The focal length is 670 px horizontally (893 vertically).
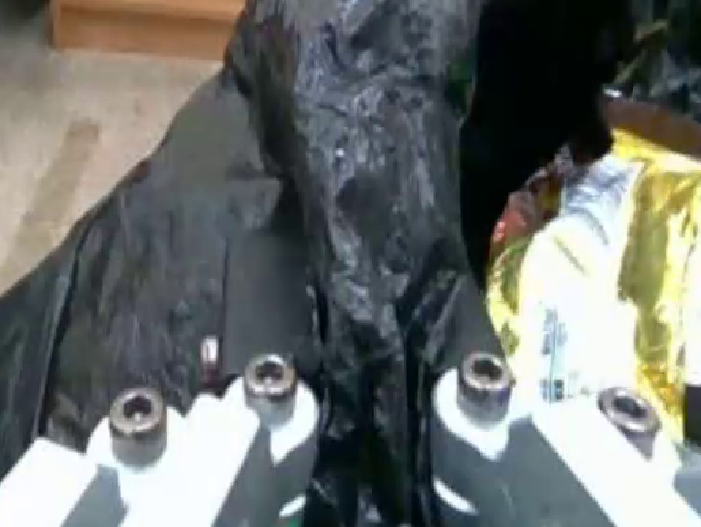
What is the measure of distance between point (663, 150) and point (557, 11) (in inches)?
2.20

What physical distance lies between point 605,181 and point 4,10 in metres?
1.129

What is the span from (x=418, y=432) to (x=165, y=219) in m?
0.061

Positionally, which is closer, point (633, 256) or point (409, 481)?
point (409, 481)

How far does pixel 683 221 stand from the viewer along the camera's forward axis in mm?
208

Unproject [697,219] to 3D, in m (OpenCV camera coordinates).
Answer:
(0.102, -0.010, 0.209)

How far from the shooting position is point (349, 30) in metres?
0.120

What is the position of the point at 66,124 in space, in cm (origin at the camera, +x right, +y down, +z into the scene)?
(-38.0, -13.9, 84.2)

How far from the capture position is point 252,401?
3.65 inches

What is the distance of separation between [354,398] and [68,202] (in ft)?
2.305

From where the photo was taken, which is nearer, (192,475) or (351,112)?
(192,475)

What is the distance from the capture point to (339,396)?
0.337 ft

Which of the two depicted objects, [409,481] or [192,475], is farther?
[409,481]

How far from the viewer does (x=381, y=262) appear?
0.355ft

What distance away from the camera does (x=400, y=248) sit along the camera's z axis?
4.31 inches

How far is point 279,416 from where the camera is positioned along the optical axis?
3.67 inches

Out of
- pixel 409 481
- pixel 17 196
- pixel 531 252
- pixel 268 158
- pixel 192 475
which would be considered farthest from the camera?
pixel 17 196

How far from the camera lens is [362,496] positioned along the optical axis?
0.335 feet

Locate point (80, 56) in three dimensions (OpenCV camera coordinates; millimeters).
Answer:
(-426, -245, 993)

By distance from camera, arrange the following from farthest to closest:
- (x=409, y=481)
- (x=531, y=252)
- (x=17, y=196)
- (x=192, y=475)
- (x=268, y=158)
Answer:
(x=17, y=196) → (x=531, y=252) → (x=268, y=158) → (x=409, y=481) → (x=192, y=475)

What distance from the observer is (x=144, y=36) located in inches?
39.94

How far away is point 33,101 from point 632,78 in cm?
85.3

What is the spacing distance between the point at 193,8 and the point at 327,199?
980mm
